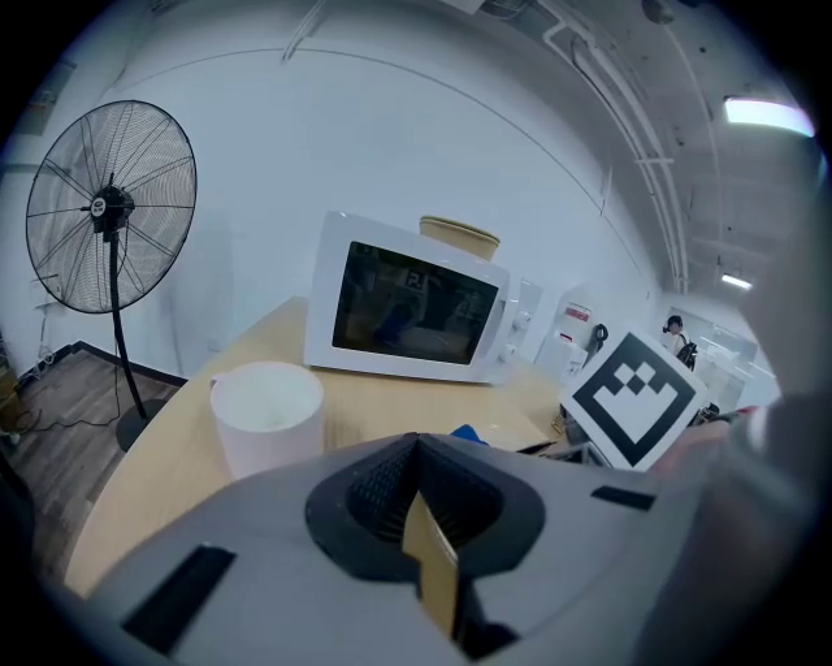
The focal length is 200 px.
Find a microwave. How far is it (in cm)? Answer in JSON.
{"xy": [403, 303], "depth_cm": 31.6}
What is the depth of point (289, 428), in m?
0.103
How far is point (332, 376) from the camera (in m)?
0.318
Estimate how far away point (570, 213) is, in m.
1.173
